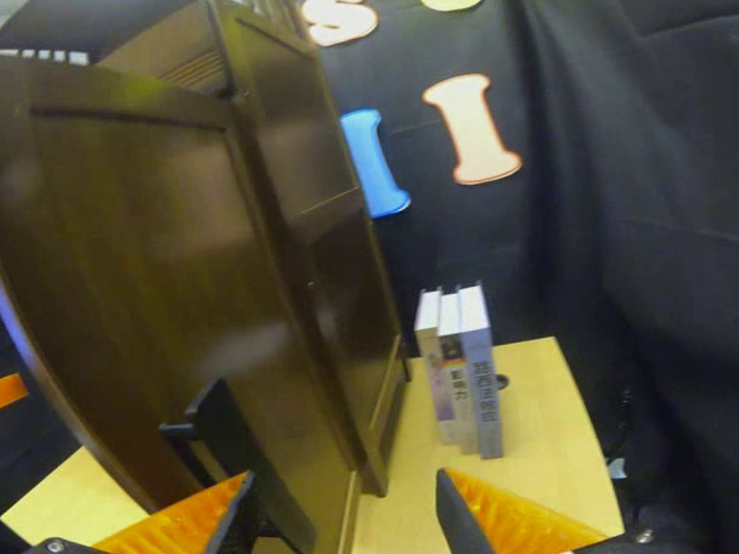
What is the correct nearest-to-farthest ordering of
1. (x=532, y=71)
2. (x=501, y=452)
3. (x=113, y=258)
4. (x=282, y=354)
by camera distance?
(x=113, y=258), (x=282, y=354), (x=501, y=452), (x=532, y=71)

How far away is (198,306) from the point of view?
210mm

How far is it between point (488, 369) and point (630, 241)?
47.8 centimetres

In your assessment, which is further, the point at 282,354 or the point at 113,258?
the point at 282,354

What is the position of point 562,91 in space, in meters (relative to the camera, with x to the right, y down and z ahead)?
(0.453, -0.496, 0.727)

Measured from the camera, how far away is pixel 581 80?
2.116 feet

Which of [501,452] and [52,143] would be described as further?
[501,452]

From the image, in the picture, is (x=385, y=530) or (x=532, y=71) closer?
(x=385, y=530)

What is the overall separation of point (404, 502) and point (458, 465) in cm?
9.9

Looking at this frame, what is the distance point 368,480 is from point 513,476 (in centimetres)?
19.3

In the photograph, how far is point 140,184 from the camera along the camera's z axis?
0.572ft

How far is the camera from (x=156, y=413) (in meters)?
0.15

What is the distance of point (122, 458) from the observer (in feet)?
0.38

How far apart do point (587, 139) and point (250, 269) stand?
2.543ft

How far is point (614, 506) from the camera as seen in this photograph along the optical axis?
1.015 feet

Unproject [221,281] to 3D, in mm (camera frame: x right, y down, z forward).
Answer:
(-98, 2, 244)

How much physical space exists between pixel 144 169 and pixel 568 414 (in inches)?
24.94

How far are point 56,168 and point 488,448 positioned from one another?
22.00 inches

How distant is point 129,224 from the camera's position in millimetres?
163

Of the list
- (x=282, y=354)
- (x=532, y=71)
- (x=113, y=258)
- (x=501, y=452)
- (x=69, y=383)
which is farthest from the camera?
(x=532, y=71)

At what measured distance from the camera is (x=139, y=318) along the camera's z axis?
0.16m

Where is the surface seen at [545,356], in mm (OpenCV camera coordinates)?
(357, 176, 711)

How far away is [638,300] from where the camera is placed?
2.067 feet
